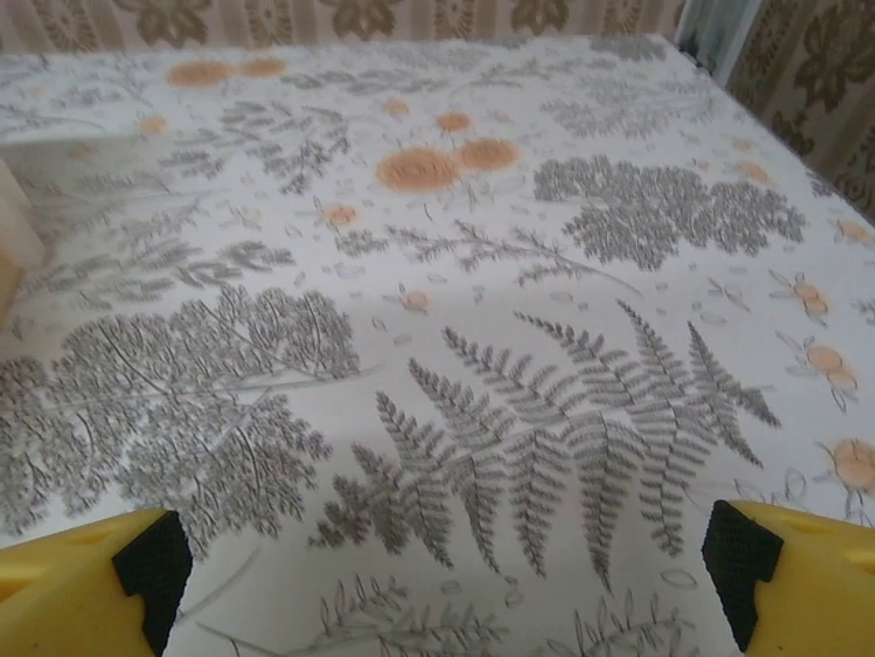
How far apart are the fingertips and the white bin at (x=14, y=226)? (in centimetres)
21.1 cm

